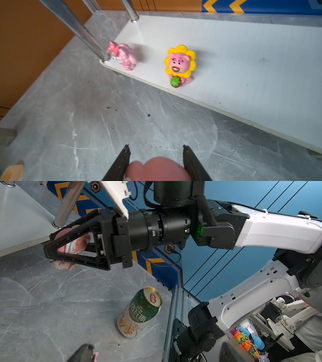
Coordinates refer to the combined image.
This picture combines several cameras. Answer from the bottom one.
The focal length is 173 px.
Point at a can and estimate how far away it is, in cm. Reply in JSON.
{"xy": [141, 311], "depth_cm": 37.5}
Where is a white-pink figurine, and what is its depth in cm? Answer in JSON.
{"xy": [75, 244], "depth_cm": 22.9}
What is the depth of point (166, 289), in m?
0.700
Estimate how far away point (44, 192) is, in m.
0.636
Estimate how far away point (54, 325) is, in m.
0.330
